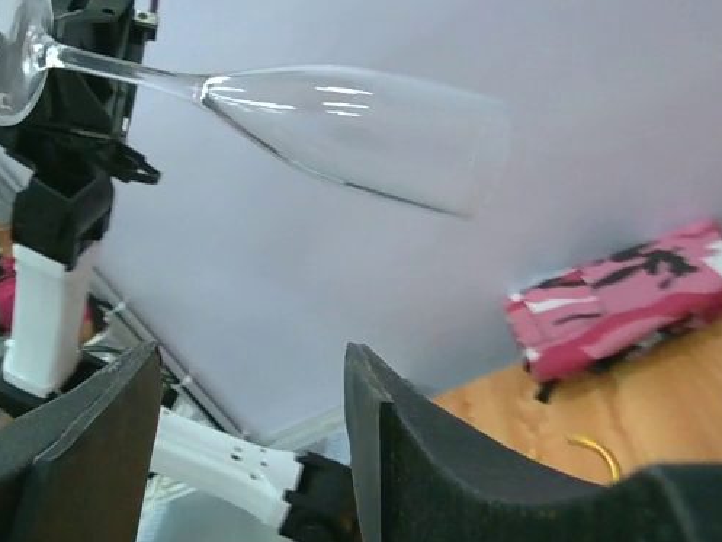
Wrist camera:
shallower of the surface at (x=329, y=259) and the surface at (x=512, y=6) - The surface at (x=512, y=6)
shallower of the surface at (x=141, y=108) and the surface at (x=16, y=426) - The surface at (x=16, y=426)
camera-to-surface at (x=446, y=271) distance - 848 millimetres
